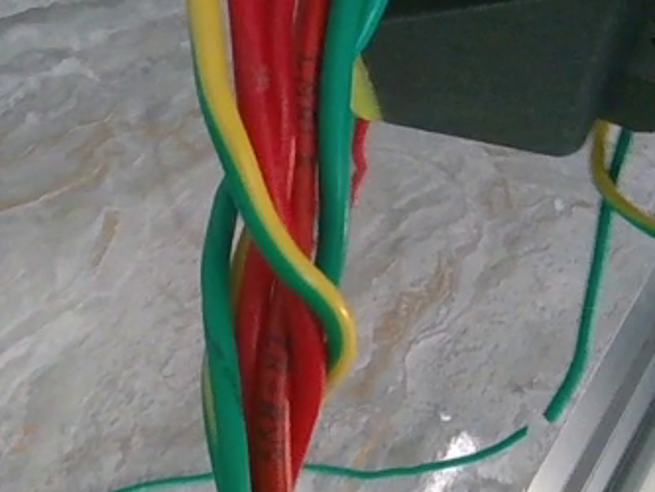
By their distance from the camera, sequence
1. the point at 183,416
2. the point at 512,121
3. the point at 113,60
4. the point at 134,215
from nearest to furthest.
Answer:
the point at 512,121 < the point at 183,416 < the point at 134,215 < the point at 113,60

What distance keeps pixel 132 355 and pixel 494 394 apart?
150 millimetres

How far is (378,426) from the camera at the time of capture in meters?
0.303

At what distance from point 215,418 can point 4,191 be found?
0.802 feet

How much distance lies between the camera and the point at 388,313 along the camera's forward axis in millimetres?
321

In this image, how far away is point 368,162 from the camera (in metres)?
0.344

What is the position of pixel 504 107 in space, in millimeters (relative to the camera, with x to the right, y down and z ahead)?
(26, -20, 122)

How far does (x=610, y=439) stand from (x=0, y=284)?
0.259 m

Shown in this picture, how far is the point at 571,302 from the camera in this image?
0.355 meters

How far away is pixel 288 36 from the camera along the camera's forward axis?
0.232 ft

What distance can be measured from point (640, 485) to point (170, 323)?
211 mm

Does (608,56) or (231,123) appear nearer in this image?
(231,123)

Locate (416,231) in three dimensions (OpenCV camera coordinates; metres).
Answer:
(0.037, -0.006, 0.339)

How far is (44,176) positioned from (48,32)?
0.064 meters

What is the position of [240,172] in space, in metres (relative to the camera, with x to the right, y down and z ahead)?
(-0.008, -0.006, 0.067)

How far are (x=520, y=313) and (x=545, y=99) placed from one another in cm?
23.8

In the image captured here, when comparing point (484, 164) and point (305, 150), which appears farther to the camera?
point (484, 164)

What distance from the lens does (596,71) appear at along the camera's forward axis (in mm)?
108

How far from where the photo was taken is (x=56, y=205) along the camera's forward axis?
0.289 m

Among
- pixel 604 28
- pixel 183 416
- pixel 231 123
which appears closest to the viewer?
pixel 231 123

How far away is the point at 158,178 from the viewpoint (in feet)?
1.007

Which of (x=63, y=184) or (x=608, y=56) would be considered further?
(x=63, y=184)

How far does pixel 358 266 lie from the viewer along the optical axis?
0.324 m
